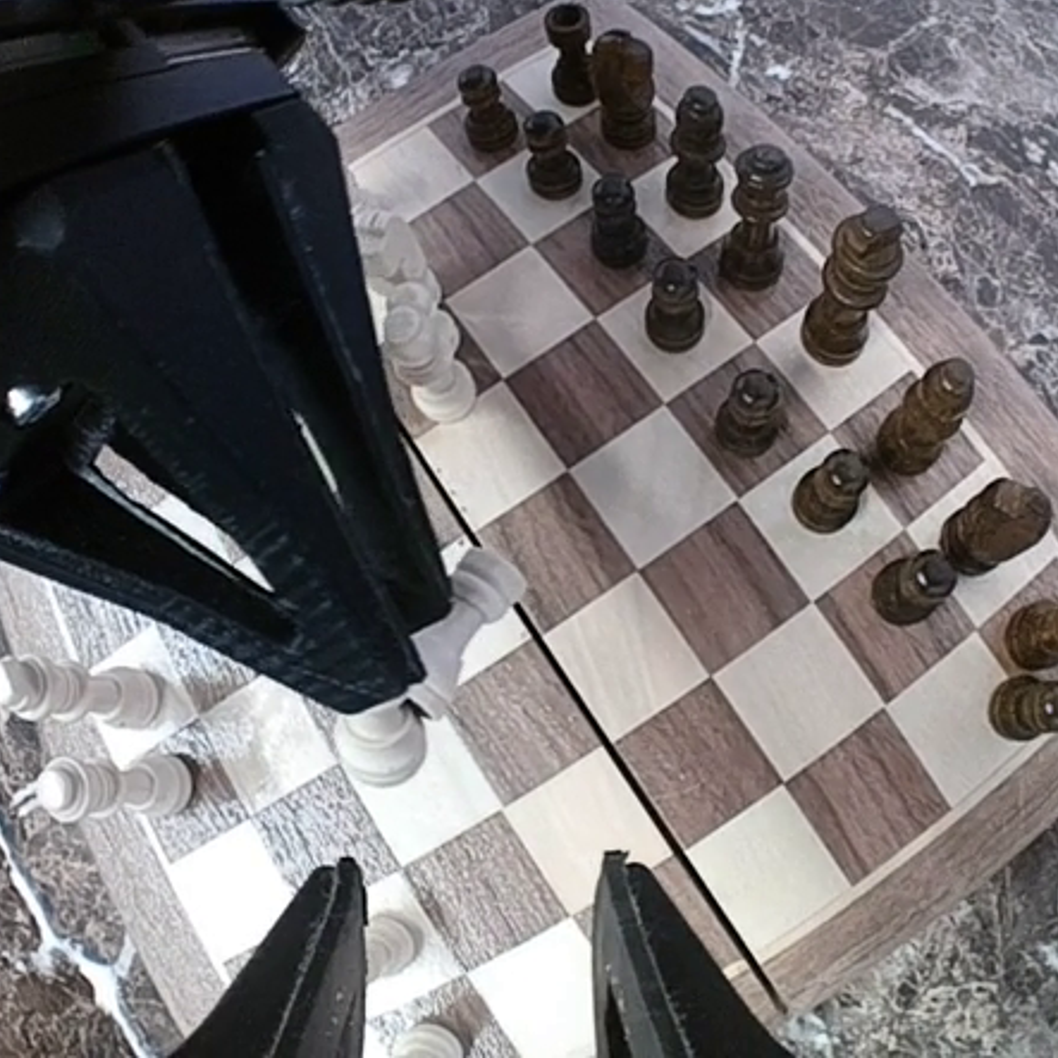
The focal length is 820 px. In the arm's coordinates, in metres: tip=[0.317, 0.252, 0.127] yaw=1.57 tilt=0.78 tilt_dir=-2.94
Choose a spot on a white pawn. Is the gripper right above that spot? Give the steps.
White pawn: at (77, 789)
Where the gripper would land: (558, 829)
Gap right in the picture ≈ -0.102 m
Gap up in the picture ≈ 0.006 m
Picture right, in the arm's axes = (cos(yaw), sin(yaw)) = (cos(1.57), sin(1.57)) = (0.001, 1.000)
Picture up, in the arm's axes = (-sin(yaw), cos(yaw)) = (-1.000, 0.001)
Move = gap right × picture right + gap up × picture up = -0.102 × (0.001, 1.000) + 0.006 × (-1.000, 0.001) = (-0.006, -0.102) m
New position = tip + move = (0.317, 0.252) + (-0.006, -0.102) = (0.311, 0.150) m
Distance to move = √((-0.006)² + (-0.102)²) = 0.102 m
Lined up (within 0.02 m)? 0.102 ≥ 0.02, so no
